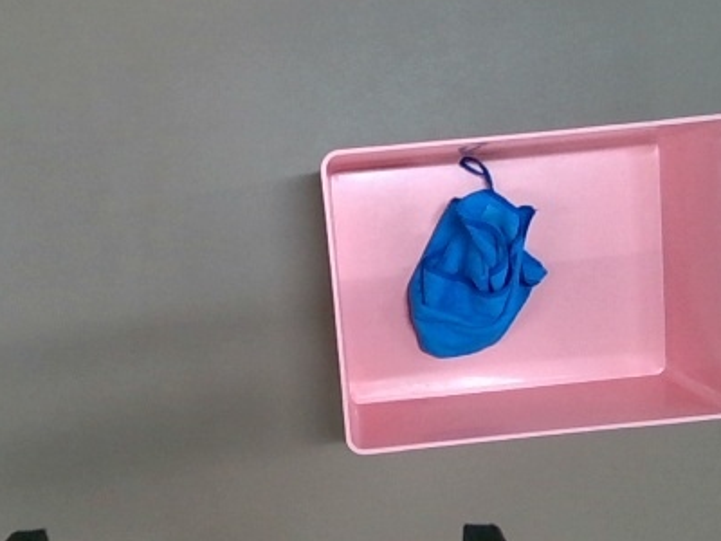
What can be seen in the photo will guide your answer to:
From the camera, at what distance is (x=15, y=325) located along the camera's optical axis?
620mm

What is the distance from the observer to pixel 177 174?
0.619 meters

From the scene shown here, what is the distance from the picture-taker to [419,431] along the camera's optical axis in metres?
0.590

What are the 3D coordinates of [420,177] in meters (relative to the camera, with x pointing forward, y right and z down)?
(0.639, 0.053, -0.084)

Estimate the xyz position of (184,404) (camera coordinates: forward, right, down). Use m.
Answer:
(0.643, -0.166, 0.126)

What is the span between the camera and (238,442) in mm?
651

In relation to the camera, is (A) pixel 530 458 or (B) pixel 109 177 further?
(A) pixel 530 458

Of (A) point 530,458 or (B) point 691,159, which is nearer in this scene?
(B) point 691,159

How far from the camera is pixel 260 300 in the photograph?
63.8cm

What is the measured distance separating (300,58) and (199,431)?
1.165ft

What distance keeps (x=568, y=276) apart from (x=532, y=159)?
0.371ft

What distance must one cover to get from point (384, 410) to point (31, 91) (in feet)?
1.402

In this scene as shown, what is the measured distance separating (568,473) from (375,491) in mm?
186

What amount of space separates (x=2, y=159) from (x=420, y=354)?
0.421 metres

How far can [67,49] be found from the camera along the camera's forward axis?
599 mm

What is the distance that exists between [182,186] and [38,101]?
14.8cm

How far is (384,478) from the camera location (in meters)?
0.668

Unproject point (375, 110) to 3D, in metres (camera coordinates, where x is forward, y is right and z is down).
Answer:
(0.630, 0.013, -0.142)

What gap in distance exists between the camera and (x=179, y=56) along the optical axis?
23.97 inches

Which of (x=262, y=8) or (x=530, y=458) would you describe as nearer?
(x=262, y=8)

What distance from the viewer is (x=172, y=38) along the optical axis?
607mm
